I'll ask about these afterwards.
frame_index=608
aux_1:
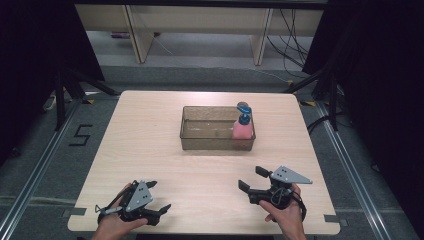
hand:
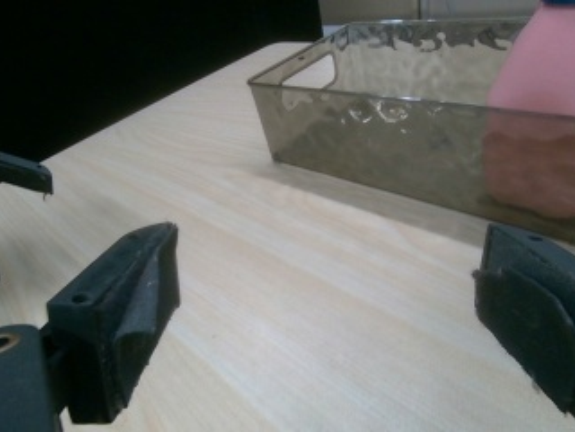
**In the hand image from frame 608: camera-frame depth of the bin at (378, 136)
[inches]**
10.2 inches

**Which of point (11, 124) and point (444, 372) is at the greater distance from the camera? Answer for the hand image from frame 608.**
point (11, 124)

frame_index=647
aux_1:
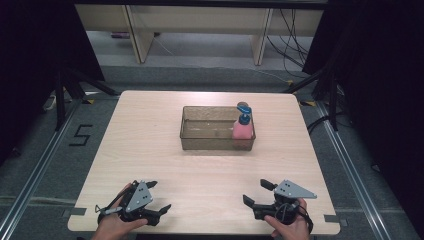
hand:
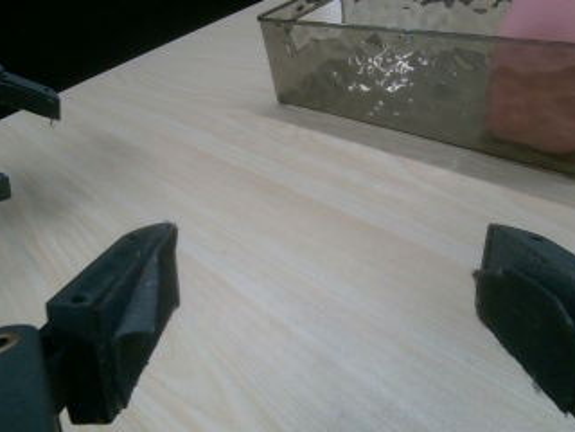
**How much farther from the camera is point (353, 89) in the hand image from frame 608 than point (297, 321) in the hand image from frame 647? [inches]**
8.9 inches

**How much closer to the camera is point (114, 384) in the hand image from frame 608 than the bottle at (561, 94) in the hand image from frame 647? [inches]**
5.4 inches

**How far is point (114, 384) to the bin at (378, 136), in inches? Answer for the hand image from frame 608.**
9.0 inches

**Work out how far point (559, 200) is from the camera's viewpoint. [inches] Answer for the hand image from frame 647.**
8.6 inches

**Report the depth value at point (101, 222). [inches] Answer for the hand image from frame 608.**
13.9 inches

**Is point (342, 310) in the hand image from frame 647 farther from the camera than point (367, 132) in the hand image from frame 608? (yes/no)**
no

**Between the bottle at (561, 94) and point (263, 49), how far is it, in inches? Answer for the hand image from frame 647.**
14.4 inches

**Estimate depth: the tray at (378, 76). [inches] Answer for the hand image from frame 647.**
10.8 inches

